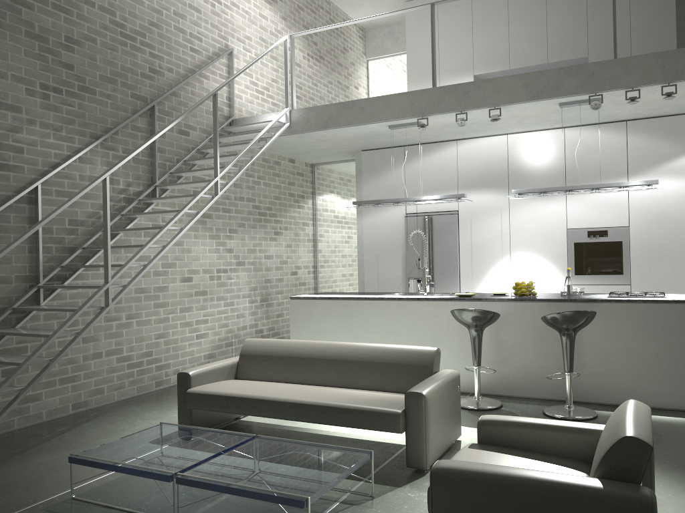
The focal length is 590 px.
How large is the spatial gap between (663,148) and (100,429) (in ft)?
21.9

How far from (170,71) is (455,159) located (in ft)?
12.5

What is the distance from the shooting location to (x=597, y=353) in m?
5.49

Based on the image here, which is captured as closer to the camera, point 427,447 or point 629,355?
point 427,447

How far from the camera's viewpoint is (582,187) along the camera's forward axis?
20.2 feet

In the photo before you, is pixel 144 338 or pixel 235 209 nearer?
pixel 144 338

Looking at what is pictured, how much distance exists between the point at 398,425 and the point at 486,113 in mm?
4099

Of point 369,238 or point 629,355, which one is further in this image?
point 369,238

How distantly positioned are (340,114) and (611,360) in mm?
4016

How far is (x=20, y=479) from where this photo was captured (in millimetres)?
3908

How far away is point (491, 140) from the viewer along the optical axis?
782 centimetres

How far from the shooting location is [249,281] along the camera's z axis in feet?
26.8

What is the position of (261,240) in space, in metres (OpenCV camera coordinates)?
(-1.15, -0.22, 8.45)

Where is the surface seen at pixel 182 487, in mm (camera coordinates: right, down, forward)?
(-1000, 1443, 3703)

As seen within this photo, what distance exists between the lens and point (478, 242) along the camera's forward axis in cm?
789

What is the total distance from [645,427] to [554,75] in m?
4.54

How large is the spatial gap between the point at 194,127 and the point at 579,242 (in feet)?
16.2

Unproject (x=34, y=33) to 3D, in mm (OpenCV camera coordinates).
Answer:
(-2771, -2007, 5337)

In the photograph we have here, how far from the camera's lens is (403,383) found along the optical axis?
14.8 ft

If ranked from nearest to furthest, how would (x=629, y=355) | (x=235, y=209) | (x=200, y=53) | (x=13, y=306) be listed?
(x=13, y=306), (x=629, y=355), (x=200, y=53), (x=235, y=209)

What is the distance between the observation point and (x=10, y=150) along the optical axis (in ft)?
16.8

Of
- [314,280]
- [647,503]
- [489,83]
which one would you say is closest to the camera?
[647,503]

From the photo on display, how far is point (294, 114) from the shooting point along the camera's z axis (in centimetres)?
743
